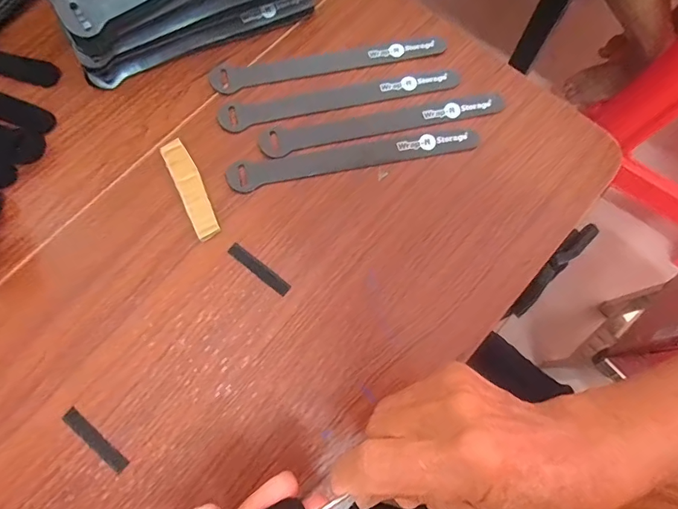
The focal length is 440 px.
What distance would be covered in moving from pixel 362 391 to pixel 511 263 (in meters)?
0.14

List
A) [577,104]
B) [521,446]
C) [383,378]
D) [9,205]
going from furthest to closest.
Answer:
[577,104] > [9,205] > [383,378] > [521,446]

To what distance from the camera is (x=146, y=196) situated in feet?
1.11

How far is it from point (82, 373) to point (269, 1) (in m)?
0.33

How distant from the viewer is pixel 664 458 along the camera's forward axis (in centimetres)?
20.2

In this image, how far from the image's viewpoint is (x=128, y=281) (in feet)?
1.06

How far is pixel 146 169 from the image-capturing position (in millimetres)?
345

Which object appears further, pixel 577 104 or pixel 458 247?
pixel 577 104

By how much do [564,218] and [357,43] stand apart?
225 mm

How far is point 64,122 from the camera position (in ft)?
1.18

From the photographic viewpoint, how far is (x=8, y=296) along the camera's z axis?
0.31m

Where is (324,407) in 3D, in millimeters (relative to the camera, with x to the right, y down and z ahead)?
(-10, 104, 297)

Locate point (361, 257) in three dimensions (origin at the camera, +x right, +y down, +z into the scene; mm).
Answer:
(16, 2, 324)

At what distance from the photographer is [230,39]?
15.25 inches

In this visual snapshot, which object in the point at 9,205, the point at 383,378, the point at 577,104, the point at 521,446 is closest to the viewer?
the point at 521,446

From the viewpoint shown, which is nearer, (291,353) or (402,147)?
(291,353)

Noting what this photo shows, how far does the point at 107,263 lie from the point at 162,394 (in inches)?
4.19

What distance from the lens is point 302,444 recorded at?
28.9 centimetres

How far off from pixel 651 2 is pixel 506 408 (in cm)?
71.2

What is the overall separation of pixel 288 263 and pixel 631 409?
0.730 ft

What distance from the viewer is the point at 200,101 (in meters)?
0.36

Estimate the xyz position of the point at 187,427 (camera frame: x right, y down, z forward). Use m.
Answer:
(-0.102, 0.116, 0.295)
